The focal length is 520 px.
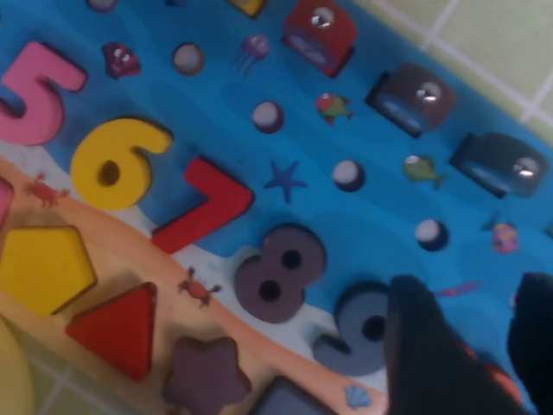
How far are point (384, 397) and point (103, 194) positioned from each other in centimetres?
14.0

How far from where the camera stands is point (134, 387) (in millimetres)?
219

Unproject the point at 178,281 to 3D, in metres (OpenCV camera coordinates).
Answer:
(-0.037, 0.028, 0.213)

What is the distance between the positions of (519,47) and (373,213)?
0.085 m

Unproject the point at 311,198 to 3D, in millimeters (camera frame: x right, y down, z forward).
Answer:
(17, -6, 208)

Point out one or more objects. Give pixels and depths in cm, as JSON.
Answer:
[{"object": "blue board", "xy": [224, 105], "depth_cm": 20.5}]

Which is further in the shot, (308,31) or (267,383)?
(267,383)

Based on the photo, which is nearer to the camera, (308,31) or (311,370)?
(308,31)

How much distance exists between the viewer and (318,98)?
0.665 feet

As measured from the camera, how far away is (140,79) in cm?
20.5

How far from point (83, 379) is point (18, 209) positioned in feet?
0.246

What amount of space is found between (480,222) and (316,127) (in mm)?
75

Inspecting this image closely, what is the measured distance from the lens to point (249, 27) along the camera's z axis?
0.201 meters

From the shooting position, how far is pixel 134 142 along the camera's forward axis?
0.203 m

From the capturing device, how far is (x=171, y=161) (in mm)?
207

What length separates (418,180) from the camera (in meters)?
0.206

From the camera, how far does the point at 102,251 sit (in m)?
0.213
